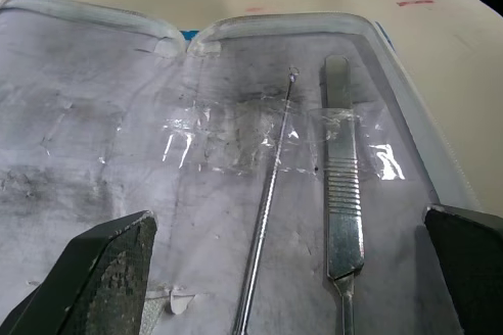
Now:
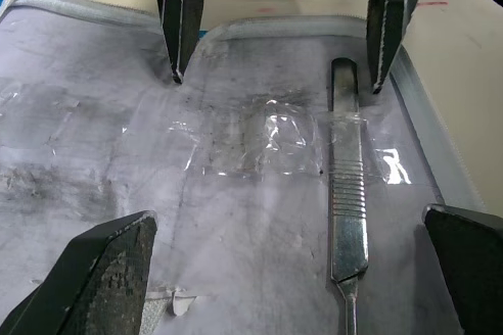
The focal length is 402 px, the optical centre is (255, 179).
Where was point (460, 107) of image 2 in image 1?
[450, 104]
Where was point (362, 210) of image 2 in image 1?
[357, 208]
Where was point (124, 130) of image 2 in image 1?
[118, 129]
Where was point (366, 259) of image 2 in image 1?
[362, 257]
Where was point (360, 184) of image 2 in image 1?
[355, 182]
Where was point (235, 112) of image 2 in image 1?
[230, 109]
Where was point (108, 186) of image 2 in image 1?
[104, 187]
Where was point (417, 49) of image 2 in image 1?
[405, 47]
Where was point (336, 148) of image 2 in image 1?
[331, 145]
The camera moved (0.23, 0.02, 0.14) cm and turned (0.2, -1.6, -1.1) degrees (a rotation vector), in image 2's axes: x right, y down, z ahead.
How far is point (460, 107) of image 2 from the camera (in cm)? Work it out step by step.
Same point in image 1: (450, 104)
Lens distortion: small
Without the rotation = (450, 104) rotated by (-0.2, 1.6, 1.1) degrees = (465, 108)
Shift in x = 465 - 460 = 5 px, too small to triangulate
Depth by eye ≈ 13.1 cm
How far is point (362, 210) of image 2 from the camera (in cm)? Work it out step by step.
Same point in image 1: (357, 208)
Lens distortion: small
Without the rotation = (357, 208) rotated by (-0.2, 1.6, 1.1) degrees = (368, 212)
Shift in x = 368 - 362 = 6 px, too small to triangulate
Depth by eye ≈ 10.5 cm
